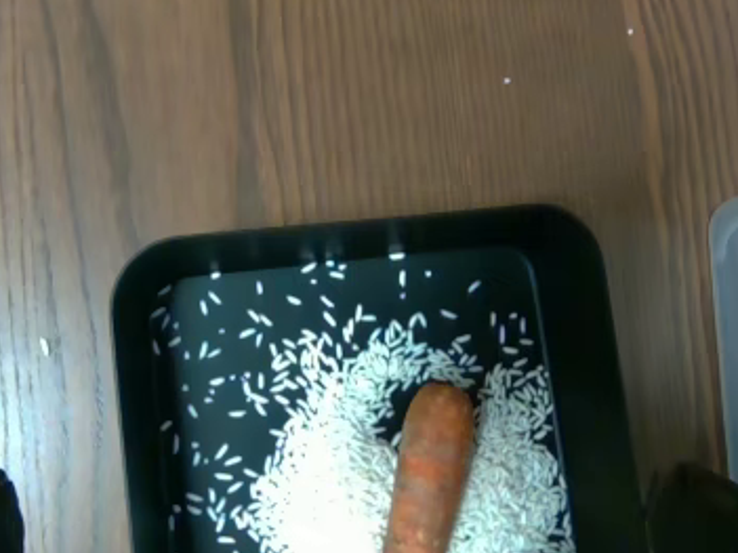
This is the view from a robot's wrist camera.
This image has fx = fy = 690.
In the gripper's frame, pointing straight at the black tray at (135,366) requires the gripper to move down.
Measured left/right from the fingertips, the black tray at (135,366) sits 2.8 in left.
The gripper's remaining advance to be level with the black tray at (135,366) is 5.4 in.
